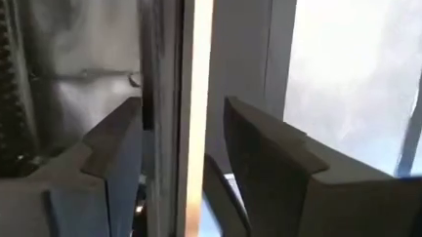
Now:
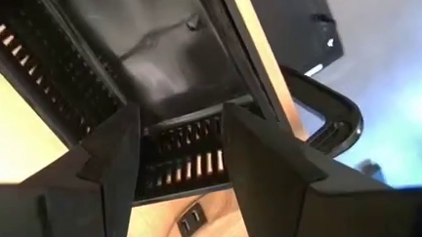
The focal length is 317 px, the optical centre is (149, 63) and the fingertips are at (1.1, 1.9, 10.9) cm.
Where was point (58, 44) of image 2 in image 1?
out of view
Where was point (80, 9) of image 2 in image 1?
[34, 2]
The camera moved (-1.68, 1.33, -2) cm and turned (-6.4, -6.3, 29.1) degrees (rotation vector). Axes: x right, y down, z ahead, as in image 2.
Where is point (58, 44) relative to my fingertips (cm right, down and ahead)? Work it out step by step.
In image 1: out of view, so can't triangulate
Depth: about 20.5 cm
Right of the camera = (x - centre x) * depth / focal length = (58 - 149) * 20.5 / 317 = -5.9 cm
Down from the camera = (y - centre y) * depth / focal length = (44 - 63) * 20.5 / 317 = -1.2 cm
From the fingertips = (right, down, depth) - fingertips = (-5.9, -1.2, 20.5) - (1.1, 1.9, 10.9) = (-7.0, -3.1, 9.6) cm
Is that point where the fingertips would close? no
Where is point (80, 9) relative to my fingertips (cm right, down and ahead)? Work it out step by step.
In image 1: (34, 2)
Lens distortion: small
Corrected for the turn = (34, 2) rotated by (6.4, 6.3, -29.1) degrees = (46, 23)
Parallax in x = 46 - 80 = -34 px
Pixels from centre = 46 - 149 = -103 px
Depth = (focal length * move right - pixels from centre * move ahead) / parallax = (317 * (-1.68) - (-103) * (-2)) / (-34) = (-532.56 - 206) / (-34) = -738.56 / (-34) = 21.7 cm
Right of the camera = (x - centre x) * depth / focal length = (80 - 149) * 21.7 / 317 = -4.7 cm
Down from the camera = (y - centre y) * depth / focal length = (9 - 63) * 21.7 / 317 = -3.7 cm
From the fingertips = (right, down, depth) - fingertips = (-4.7, -3.7, 21.7) - (1.1, 1.9, 10.9) = (-5.8, -5.6, 10.8) cm
Is that point where the fingertips would close? no
